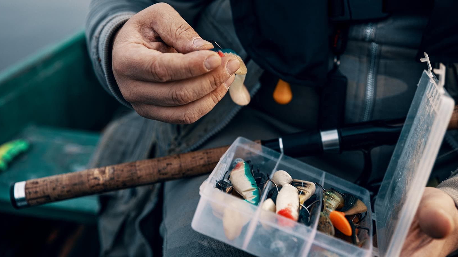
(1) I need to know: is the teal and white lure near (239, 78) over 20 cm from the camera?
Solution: Yes.
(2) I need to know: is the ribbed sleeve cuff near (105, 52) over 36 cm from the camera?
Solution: Yes.
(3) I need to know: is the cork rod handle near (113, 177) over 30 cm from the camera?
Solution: Yes.
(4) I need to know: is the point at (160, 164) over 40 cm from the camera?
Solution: Yes.
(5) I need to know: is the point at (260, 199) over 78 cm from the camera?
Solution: No.
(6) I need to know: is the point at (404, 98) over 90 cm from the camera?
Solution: No.
